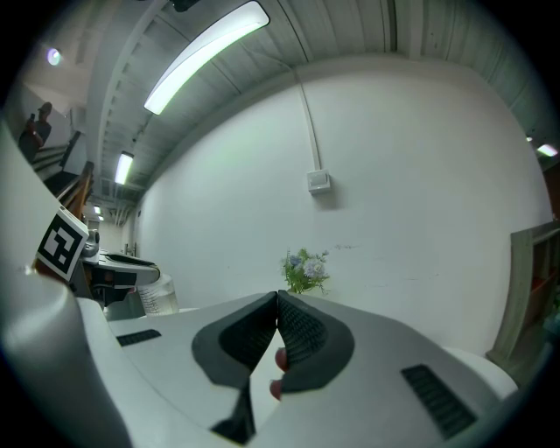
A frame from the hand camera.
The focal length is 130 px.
### Could you tell me how far apart the spot at pixel (318, 214) and the spot at pixel (355, 160) really are? (Unit: centimetres) Return JSON.
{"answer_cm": 26.8}

### Estimate the real-world distance between the spot at pixel (248, 240) and the spot at pixel (277, 165). (Unit: centimetres) Return JSON.
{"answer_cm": 39.0}

### The spot at pixel (190, 126) and the spot at pixel (355, 160): which of them is farther from the lens? Return JSON.
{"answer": "spot at pixel (190, 126)"}

### What's the range from the camera to the spot at pixel (248, 240)? (Unit: centimetres) Return JSON.
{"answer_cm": 62.9}

### Measure how far the spot at pixel (363, 212) and the spot at pixel (372, 132) are from each other. (Unit: centimetres) Return JSON.
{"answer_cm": 36.3}

